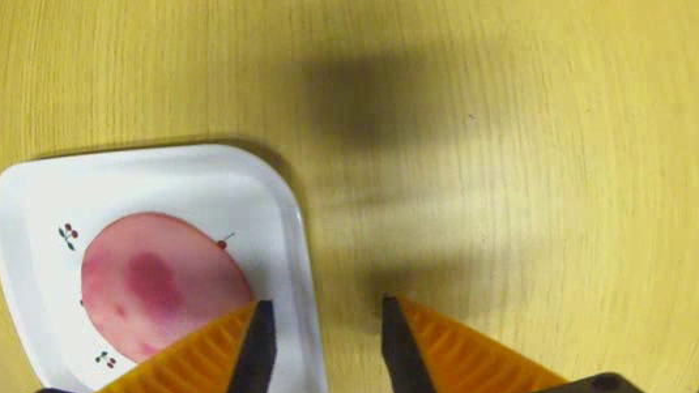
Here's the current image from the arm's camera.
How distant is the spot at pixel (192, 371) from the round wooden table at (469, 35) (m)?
Approximately 0.173 metres.
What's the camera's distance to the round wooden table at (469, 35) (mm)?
Depth: 163 millimetres.
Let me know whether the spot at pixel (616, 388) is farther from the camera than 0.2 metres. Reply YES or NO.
NO.
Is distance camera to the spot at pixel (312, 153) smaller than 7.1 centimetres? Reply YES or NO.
NO.
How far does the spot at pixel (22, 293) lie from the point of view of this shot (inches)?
The depth is 6.7 inches.
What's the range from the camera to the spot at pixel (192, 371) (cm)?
About 10.4 centimetres from the camera.
